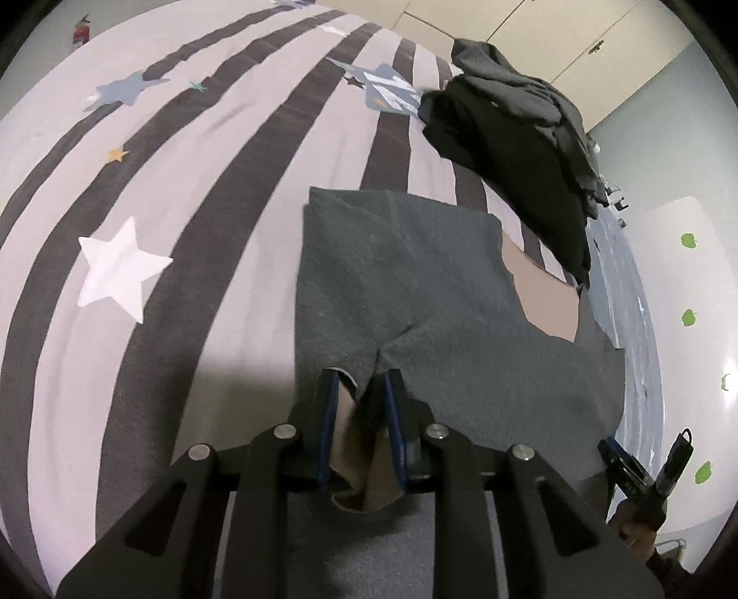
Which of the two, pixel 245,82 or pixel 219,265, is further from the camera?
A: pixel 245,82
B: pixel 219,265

A

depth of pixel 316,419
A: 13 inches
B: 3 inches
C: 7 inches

B

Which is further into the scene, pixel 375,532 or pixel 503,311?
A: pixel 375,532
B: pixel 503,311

B

